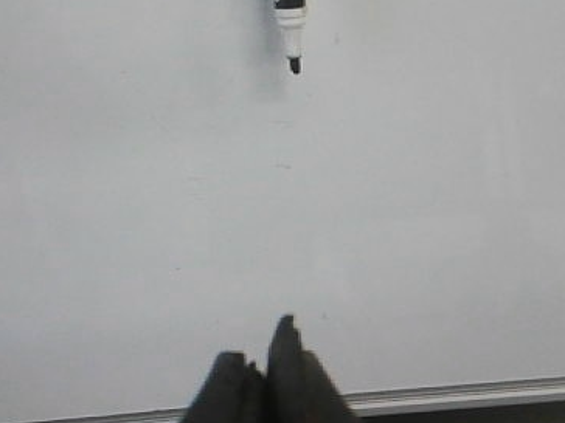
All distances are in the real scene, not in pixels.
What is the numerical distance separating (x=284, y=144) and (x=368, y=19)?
0.244 feet

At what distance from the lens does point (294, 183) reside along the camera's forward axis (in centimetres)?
40.2

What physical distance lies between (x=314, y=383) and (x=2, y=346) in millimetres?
373

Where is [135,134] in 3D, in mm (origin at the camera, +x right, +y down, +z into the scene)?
(-74, -39, 386)

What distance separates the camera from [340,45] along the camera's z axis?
37.2 centimetres

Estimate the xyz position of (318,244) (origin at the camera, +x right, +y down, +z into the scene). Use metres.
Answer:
(0.020, 0.018, 0.419)

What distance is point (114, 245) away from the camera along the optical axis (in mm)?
412

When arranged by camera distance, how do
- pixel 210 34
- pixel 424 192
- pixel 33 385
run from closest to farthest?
pixel 210 34 < pixel 424 192 < pixel 33 385

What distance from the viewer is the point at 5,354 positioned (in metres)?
0.439

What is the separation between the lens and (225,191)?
0.402 meters

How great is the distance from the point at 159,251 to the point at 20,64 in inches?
4.71

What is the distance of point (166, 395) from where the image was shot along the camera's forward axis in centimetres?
45.8

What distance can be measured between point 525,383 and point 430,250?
0.116 metres

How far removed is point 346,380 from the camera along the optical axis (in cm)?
46.0

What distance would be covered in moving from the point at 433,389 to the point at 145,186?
21.6 cm

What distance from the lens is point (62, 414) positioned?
46.0 centimetres

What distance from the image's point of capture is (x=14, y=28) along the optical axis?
360 mm

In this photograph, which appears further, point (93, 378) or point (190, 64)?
point (93, 378)

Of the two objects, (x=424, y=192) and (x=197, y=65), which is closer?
(x=197, y=65)

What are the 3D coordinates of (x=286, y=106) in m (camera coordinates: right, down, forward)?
(0.002, -0.053, 0.384)

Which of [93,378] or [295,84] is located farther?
[93,378]

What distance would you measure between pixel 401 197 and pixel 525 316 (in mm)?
111

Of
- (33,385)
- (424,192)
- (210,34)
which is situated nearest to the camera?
(210,34)
